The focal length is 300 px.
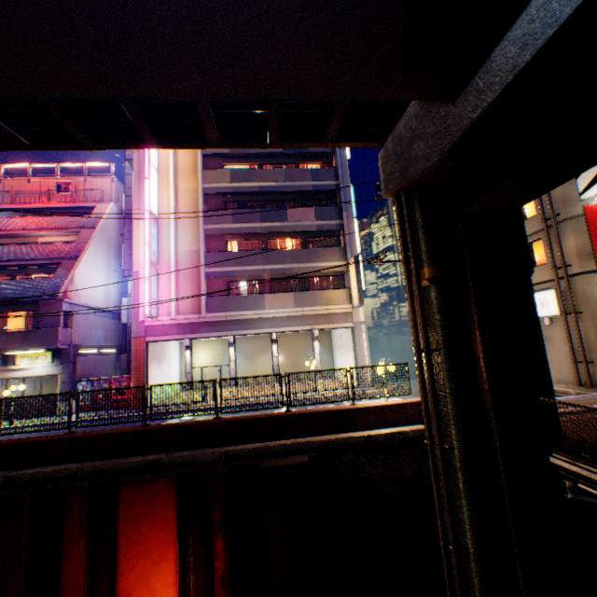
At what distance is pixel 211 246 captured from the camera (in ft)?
73.0

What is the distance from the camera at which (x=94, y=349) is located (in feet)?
71.8

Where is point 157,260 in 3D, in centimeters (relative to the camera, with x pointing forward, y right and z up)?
(2002, -948, 253)

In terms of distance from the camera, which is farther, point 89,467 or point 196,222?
point 196,222

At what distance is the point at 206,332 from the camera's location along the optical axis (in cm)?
2014

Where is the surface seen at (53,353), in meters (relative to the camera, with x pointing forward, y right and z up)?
(19.06, -15.64, -3.48)

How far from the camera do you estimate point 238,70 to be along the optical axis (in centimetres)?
504

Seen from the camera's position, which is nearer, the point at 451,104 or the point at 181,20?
the point at 181,20

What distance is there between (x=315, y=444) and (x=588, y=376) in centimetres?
1518

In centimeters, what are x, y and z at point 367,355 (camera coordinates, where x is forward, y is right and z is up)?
(2108, 491, -405)

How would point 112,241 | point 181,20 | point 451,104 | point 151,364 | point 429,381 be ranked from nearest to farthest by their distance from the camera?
1. point 181,20
2. point 451,104
3. point 429,381
4. point 151,364
5. point 112,241

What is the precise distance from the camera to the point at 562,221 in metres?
16.2

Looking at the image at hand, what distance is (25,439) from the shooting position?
9023 mm

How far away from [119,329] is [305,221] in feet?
60.4

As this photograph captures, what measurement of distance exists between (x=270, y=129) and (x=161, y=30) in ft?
14.4

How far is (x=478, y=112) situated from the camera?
536cm

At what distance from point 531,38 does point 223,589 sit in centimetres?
1310

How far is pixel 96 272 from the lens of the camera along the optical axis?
22766 millimetres

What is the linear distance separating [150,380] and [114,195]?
18.0 m

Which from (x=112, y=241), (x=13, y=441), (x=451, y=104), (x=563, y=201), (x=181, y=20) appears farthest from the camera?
(x=112, y=241)

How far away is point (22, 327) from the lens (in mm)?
20109

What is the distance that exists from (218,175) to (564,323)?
23319 mm
